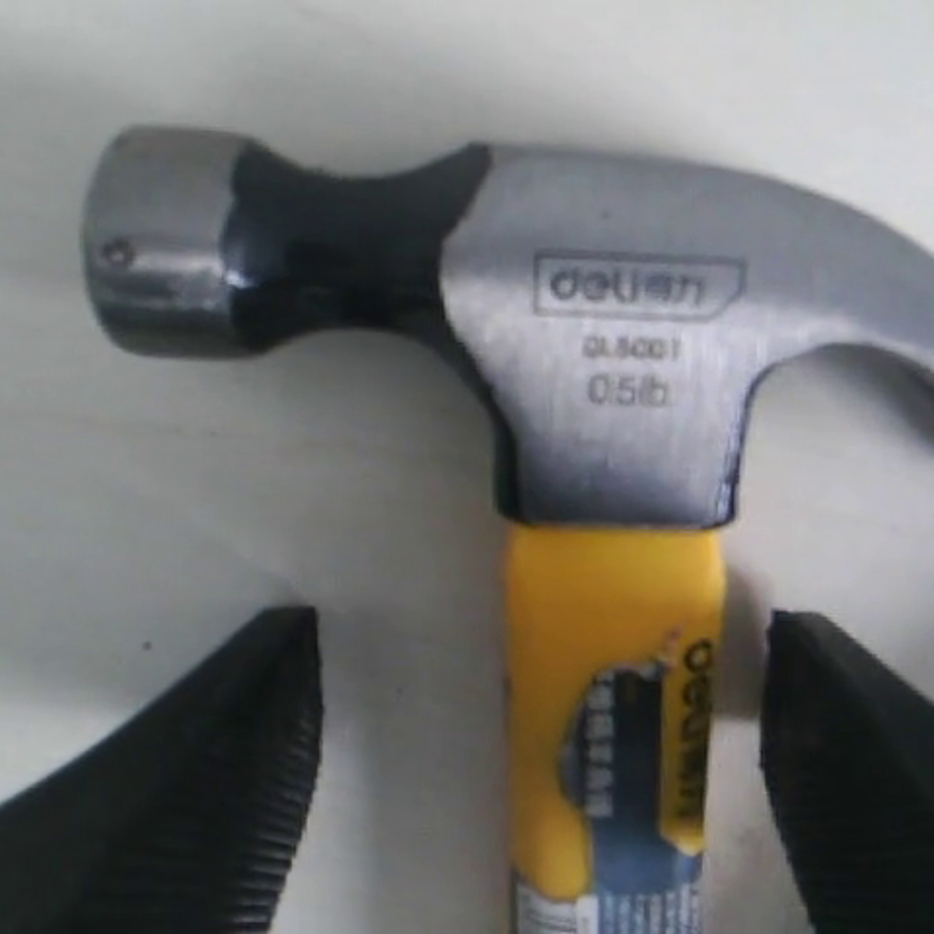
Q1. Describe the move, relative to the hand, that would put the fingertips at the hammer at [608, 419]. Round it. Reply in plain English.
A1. 0.00 m right, 0.04 m up and 0.01 m back to reach the hammer at [608, 419].

